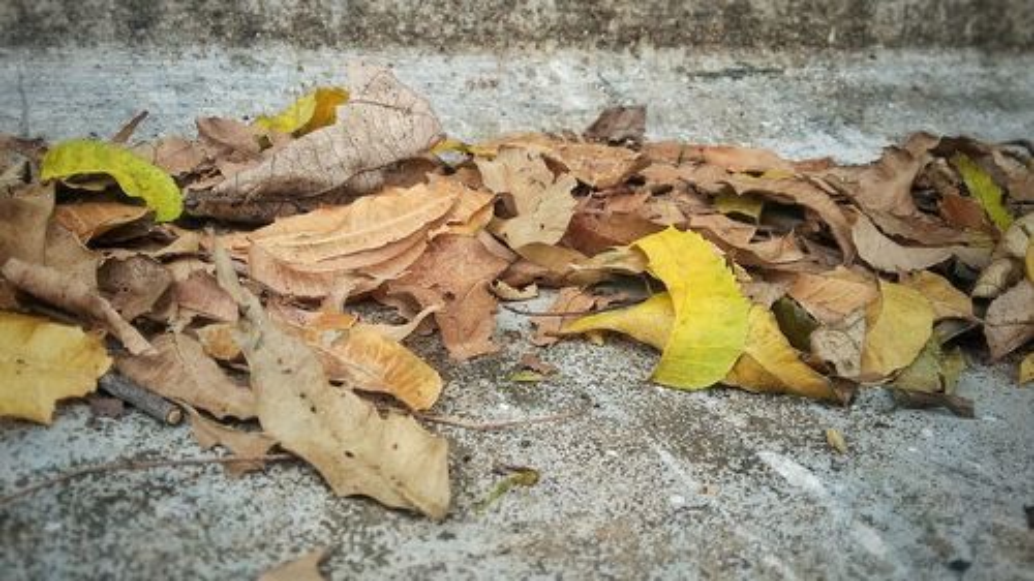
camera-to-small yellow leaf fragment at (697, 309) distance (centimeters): 63.8
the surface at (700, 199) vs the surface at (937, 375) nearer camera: surface at (937, 375)
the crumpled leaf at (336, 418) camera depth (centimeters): 56.1
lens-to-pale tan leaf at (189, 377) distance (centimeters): 58.4
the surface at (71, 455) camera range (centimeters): 55.3
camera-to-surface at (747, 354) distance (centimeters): 63.2
